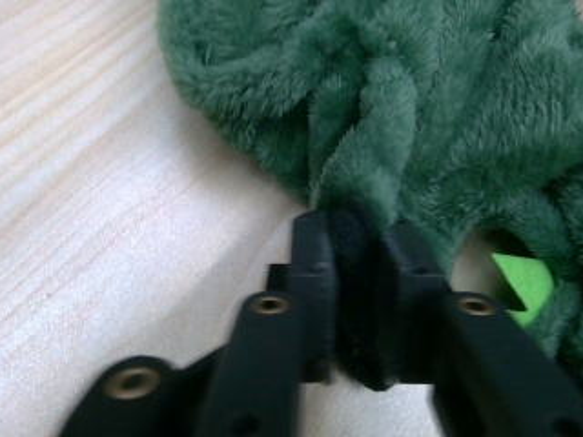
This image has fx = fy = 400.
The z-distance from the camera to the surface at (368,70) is 9.6 centimeters.
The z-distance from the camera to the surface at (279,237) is 12.3 centimeters.
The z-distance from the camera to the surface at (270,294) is 7.3 centimeters.
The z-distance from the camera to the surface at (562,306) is 10.0 centimeters.
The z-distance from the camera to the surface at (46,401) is 10.1 centimeters.
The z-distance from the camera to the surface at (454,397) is 6.5 centimeters.
